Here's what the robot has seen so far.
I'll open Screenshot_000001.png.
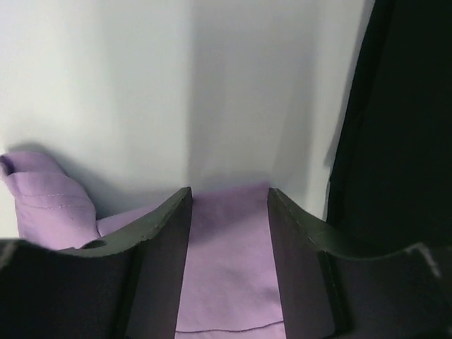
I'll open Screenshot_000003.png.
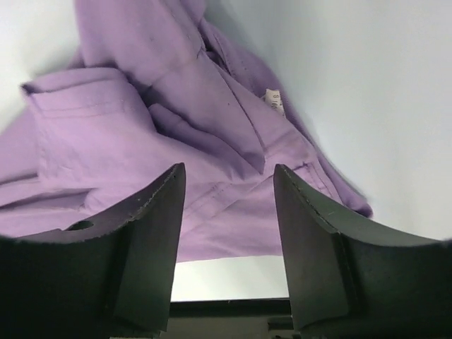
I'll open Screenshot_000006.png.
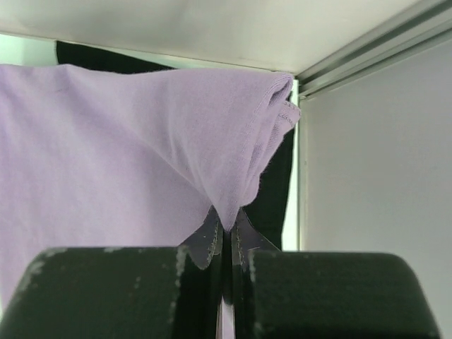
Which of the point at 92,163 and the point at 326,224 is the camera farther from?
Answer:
the point at 326,224
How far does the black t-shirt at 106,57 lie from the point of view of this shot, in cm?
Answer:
30.3 cm
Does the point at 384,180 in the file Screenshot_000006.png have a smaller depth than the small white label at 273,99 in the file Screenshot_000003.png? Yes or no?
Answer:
no
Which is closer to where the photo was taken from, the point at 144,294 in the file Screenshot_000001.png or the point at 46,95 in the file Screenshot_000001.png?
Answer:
the point at 144,294 in the file Screenshot_000001.png
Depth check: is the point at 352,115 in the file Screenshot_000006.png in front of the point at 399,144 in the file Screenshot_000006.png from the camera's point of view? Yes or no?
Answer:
no
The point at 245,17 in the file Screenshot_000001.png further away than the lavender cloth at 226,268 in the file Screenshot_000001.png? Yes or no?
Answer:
no
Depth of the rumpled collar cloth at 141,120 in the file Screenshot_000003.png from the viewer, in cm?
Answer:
19.2 cm
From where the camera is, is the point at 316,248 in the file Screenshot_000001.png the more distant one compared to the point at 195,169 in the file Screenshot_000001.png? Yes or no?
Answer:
no
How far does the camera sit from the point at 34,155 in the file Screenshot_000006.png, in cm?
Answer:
27.2 cm
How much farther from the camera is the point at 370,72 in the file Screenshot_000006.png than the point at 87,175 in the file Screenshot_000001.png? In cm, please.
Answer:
12.2 cm
